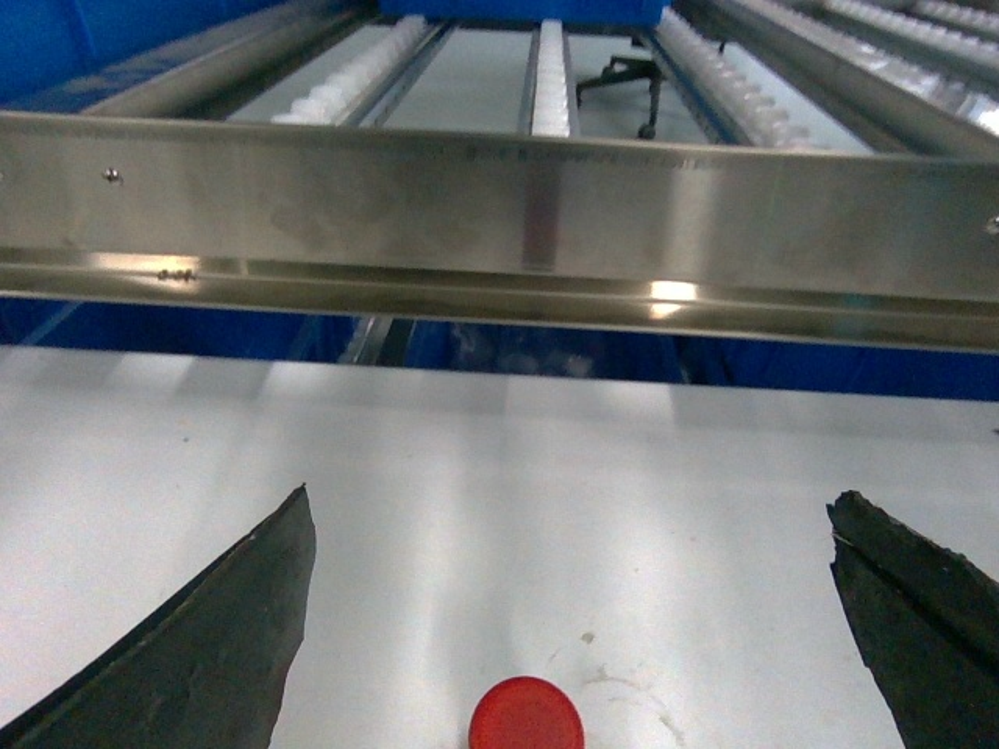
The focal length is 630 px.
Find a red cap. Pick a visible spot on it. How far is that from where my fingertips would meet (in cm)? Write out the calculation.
Where the fingertips would meet: pixel (568, 530), depth ≈ 10.0 cm
Red cap: pixel (526, 718), depth ≈ 20.3 cm
Ahead = object depth - fingertip depth = 20.3 - 10.0 = 10.3 cm
Right of the fingertips ≈ -0.5 cm
Down from the fingertips ≈ 8.5 cm
Straight-line distance = √(ahead² + right² + down²) = √(10.3² + (-0.5)² + 8.5²) = 13.4 cm
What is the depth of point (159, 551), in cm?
31.7
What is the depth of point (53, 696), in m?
0.063
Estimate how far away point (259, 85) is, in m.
0.475
